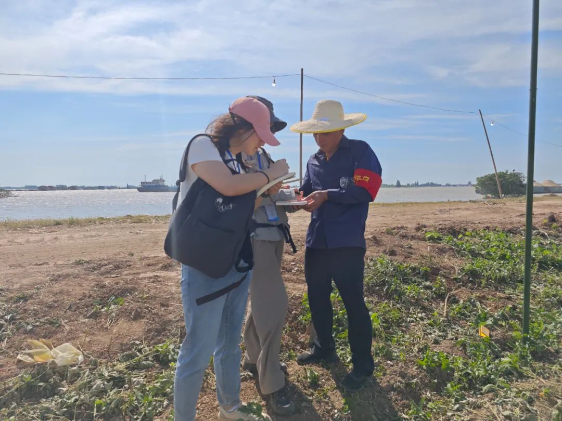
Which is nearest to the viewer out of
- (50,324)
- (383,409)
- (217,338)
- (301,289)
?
(217,338)

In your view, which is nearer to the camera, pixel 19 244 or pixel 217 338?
pixel 217 338

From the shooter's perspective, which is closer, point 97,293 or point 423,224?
point 97,293

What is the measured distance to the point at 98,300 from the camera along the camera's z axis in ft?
13.4

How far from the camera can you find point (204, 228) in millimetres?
2041

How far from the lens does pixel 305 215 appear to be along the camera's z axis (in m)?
13.7

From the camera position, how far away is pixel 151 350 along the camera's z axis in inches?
133

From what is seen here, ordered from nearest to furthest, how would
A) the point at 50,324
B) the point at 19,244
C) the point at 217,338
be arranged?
the point at 217,338
the point at 50,324
the point at 19,244

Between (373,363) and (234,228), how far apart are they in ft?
5.43

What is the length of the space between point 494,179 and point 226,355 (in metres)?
49.0

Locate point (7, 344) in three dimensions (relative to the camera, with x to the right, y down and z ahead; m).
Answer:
(-2.13, 1.05, 3.38)

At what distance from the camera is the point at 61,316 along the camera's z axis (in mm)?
3797

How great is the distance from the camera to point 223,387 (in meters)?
2.54

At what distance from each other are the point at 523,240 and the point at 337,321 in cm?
465

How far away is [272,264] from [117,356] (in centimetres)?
153

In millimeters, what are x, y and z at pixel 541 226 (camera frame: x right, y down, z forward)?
(5075, 319, 8445)

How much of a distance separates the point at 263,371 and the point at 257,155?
4.51ft

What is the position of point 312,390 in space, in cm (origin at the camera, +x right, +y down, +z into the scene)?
(22, 127, 305)

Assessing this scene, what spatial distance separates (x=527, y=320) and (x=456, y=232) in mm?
3999

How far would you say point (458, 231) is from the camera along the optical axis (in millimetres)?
7539

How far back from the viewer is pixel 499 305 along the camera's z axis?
4645mm

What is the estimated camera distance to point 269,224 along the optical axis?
2.69m

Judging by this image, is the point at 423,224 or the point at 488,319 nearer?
the point at 488,319
